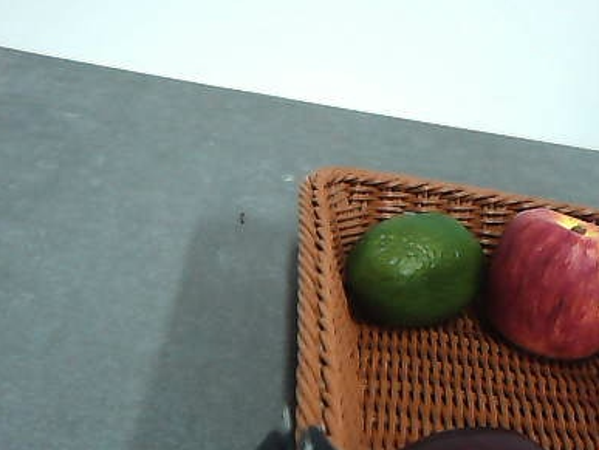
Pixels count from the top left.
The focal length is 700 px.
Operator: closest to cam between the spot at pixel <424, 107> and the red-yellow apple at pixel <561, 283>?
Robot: The red-yellow apple at pixel <561, 283>
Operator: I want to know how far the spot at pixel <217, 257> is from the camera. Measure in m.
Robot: 0.423 m
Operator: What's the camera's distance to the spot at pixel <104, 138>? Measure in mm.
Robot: 559 mm
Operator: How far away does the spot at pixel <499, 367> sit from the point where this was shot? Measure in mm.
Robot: 354 mm
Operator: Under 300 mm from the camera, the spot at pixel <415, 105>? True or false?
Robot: False
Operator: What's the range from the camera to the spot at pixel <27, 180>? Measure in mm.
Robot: 471 mm
